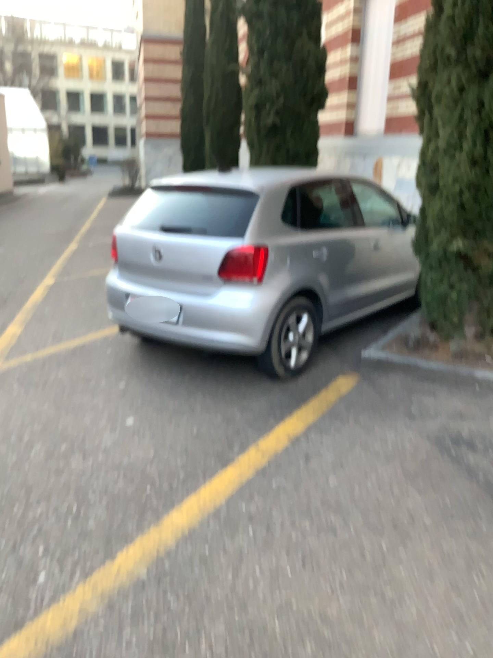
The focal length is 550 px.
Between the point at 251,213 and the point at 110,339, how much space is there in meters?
1.77

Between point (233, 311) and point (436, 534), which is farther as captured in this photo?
point (233, 311)

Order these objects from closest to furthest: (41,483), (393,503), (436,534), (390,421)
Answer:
(436,534), (393,503), (41,483), (390,421)

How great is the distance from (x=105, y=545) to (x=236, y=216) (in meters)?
2.21

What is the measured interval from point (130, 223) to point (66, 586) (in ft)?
8.44

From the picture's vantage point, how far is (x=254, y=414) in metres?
3.39

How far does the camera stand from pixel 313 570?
2127mm

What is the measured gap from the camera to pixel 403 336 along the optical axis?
4.39m

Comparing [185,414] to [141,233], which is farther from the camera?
[141,233]

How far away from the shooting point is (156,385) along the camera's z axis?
3816 mm

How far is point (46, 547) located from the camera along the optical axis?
7.35ft

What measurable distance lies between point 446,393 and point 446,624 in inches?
78.3

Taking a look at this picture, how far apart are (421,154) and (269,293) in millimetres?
1581

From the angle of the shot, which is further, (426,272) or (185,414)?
(426,272)

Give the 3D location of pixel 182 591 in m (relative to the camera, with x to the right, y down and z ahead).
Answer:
(-0.23, 0.98, 2.02)

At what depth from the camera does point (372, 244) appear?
4.59 metres

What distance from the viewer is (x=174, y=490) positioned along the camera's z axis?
104 inches

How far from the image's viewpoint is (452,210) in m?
3.79

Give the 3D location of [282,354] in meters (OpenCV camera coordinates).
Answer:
(0.25, 0.22, 3.77)

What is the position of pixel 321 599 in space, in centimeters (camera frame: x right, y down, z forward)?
(27, 99, 198)

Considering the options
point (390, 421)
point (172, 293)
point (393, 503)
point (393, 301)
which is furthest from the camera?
point (393, 301)

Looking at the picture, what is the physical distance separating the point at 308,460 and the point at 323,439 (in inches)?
10.0

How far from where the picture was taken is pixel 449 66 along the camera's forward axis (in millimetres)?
3656
